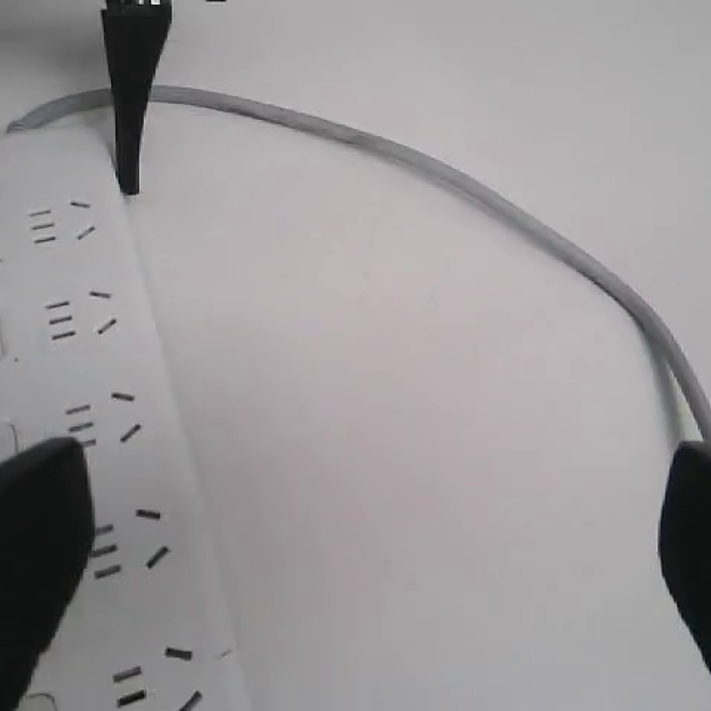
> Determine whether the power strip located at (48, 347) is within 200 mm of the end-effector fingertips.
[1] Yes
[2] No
[1]
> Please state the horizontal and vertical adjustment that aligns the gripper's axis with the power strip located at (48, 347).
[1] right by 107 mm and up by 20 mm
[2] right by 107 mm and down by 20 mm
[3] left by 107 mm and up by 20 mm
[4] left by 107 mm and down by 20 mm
[4]
